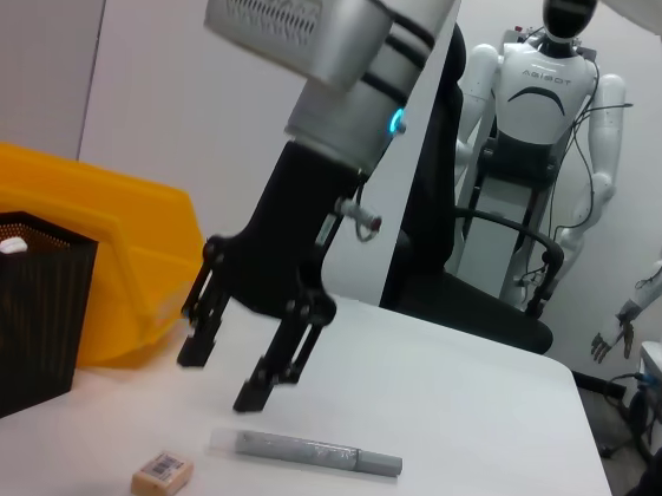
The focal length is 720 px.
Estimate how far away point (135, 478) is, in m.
0.41
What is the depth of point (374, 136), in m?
0.39
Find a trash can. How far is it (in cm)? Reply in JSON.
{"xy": [45, 280], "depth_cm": 44.4}
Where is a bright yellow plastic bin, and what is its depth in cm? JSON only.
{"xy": [143, 221], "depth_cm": 63.8}
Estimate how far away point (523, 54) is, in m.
2.35
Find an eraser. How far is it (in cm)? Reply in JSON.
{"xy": [166, 472], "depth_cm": 41.4}
